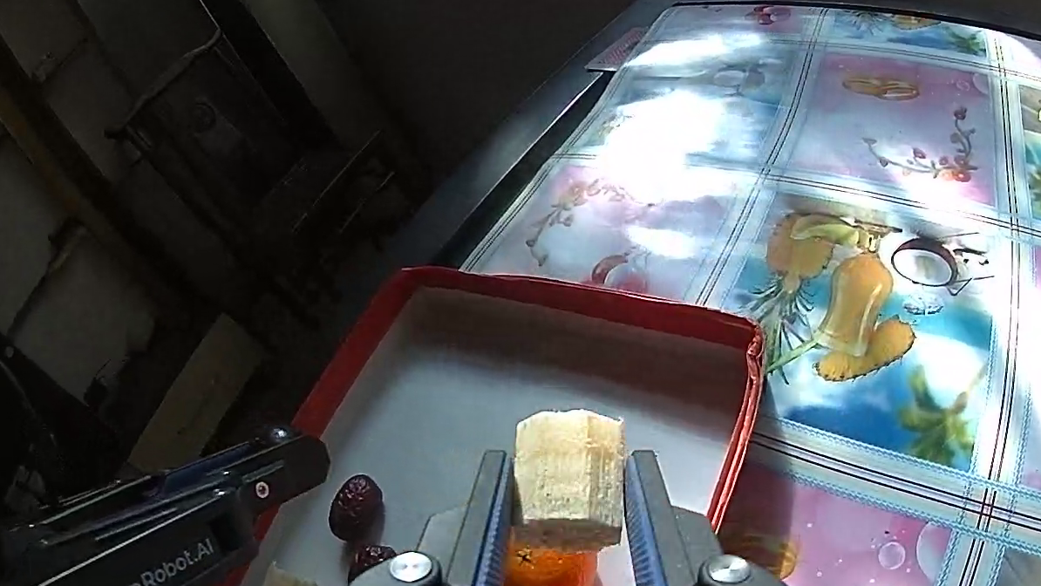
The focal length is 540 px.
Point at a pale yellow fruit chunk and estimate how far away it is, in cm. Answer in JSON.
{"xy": [569, 480], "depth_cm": 11.6}
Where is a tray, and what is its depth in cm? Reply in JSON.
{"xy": [598, 294], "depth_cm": 22.5}
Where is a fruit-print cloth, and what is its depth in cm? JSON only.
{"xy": [903, 283], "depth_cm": 20.4}
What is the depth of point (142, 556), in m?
0.07
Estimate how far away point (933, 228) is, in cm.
21.2
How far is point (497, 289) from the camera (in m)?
0.26
